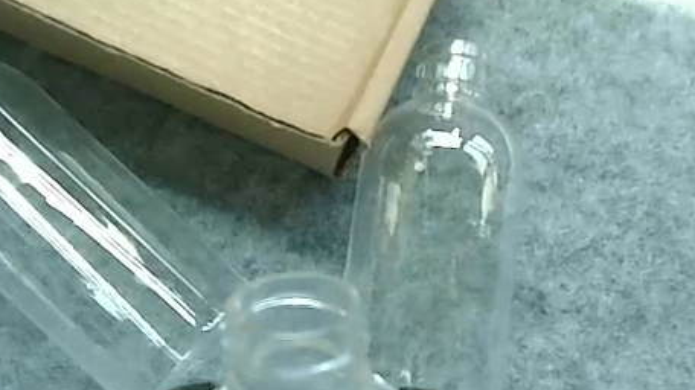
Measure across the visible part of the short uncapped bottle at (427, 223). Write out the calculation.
Real size ~ 4.6 cm
Endpoints: (352, 216), (512, 233)
Apparent size = sqrt((512 - 352)**2 + (233 - 216)**2) = 161 px
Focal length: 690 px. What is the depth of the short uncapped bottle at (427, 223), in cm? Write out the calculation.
Depth = focal length * real size / apparent size = 690 * 4.6 / 161 = 19.7 cm
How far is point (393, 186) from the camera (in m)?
0.20
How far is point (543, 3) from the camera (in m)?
0.20
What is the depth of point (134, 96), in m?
0.19
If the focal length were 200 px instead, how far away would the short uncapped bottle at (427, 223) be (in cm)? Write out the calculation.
Depth = focal length * real size / apparent size = 200 * 4.6 / 161 = 5.7 cm
